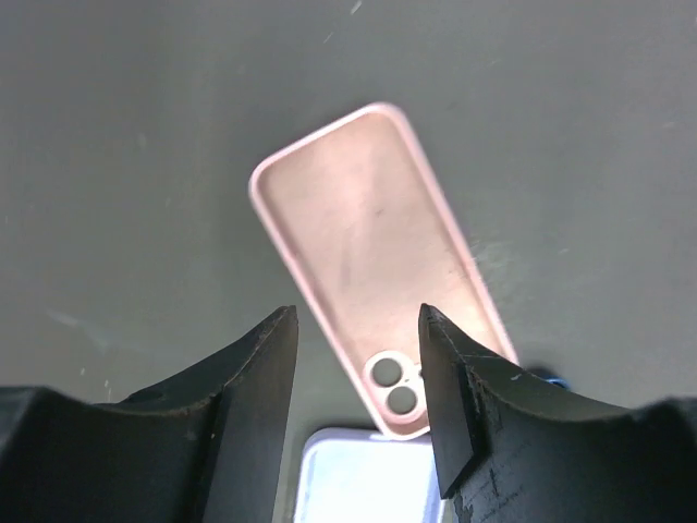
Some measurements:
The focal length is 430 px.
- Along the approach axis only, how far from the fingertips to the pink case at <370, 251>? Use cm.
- 5 cm along the approach axis.
